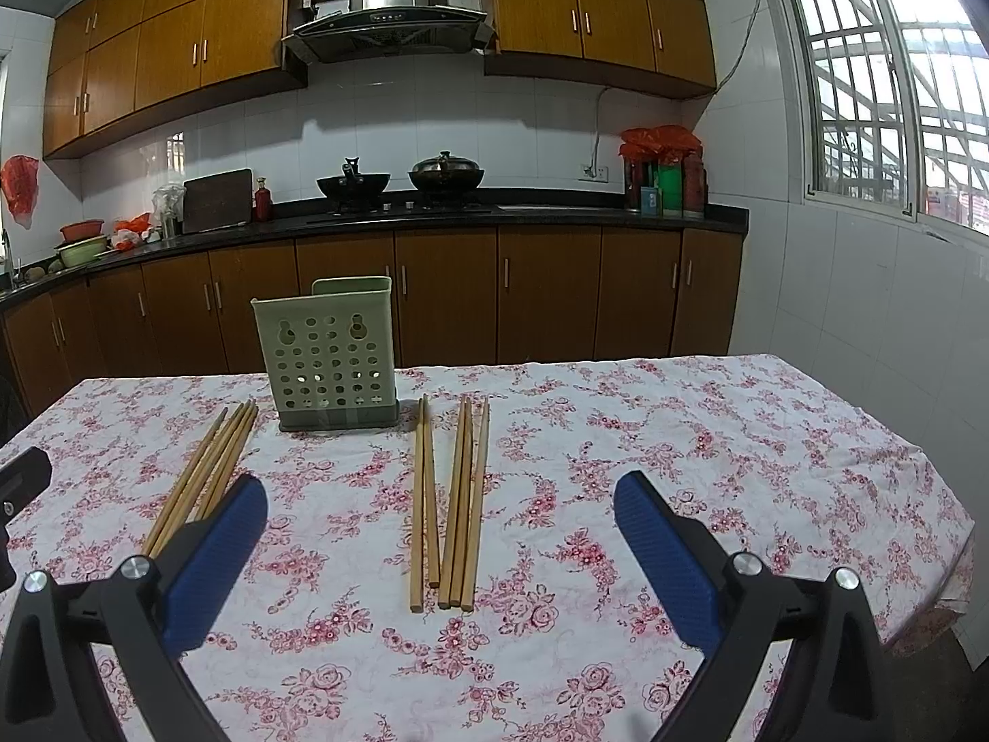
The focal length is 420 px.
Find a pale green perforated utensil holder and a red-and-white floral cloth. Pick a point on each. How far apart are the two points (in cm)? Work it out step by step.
Pale green perforated utensil holder: at (326, 343), depth ≈ 37.9 cm
Red-and-white floral cloth: at (538, 693), depth ≈ 16.4 cm
Difference across the image ≈ 24.7 cm
Depth difference = 37.9 − 16.4 = 21.5 cm
Total distance = √(difference across the image² + depth difference²) = √(24.7² + 21.5²) = 32.7 cm
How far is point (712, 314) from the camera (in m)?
1.600
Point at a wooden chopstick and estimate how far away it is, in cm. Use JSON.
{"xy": [485, 423], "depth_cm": 41.5}
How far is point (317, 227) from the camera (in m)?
1.423
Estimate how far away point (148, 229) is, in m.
1.797
